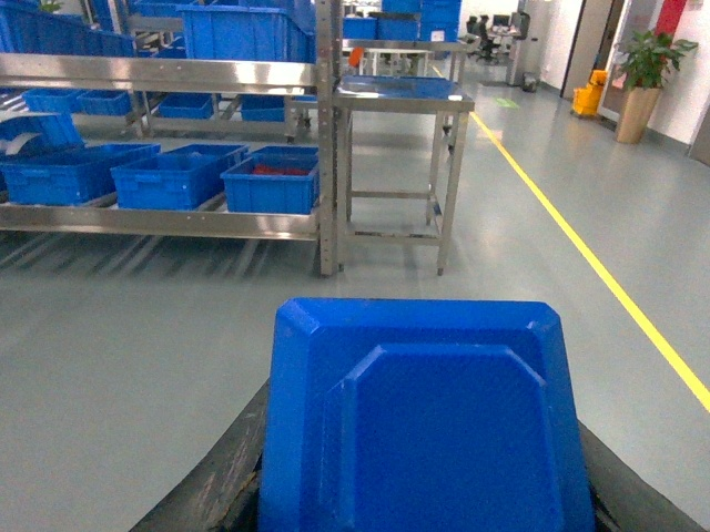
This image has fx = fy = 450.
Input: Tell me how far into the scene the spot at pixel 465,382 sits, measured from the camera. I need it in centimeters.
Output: 6.4 centimeters
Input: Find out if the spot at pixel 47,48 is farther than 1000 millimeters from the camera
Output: yep
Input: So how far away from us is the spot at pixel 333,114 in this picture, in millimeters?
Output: 1743 millimeters
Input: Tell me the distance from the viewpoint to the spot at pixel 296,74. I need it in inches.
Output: 58.3 inches
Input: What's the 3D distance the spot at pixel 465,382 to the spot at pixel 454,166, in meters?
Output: 1.858 meters
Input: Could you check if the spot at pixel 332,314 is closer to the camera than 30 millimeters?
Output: nope
